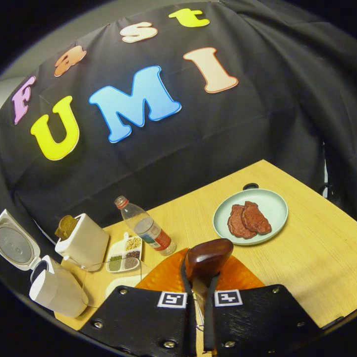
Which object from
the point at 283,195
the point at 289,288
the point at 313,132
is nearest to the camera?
the point at 289,288

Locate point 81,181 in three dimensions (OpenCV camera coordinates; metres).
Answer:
(-0.494, 0.016, 0.697)

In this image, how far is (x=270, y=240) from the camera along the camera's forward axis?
0.28 m

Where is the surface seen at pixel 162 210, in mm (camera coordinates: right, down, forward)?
(-64, 141, 620)

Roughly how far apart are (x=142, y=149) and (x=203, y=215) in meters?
0.40

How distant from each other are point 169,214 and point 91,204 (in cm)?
46.9

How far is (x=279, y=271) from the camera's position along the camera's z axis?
200 millimetres

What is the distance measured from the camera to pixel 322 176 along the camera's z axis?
1.966 ft

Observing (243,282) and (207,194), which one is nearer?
(243,282)

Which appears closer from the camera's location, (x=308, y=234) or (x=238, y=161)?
(x=308, y=234)

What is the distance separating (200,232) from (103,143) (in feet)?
1.89

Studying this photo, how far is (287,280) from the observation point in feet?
0.57

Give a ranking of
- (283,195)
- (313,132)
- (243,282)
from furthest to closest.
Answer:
(313,132), (283,195), (243,282)

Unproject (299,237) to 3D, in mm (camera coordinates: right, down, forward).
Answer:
(245, 140, 235)

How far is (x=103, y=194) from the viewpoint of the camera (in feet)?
2.40

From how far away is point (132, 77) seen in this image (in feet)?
1.79

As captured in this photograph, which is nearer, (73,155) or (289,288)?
(289,288)

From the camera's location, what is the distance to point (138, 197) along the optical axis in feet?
2.45

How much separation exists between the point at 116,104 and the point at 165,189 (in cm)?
49.6

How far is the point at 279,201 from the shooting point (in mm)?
330

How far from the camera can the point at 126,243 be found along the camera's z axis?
499 mm

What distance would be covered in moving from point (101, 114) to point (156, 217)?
0.56 m

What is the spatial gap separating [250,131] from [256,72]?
0.35 meters
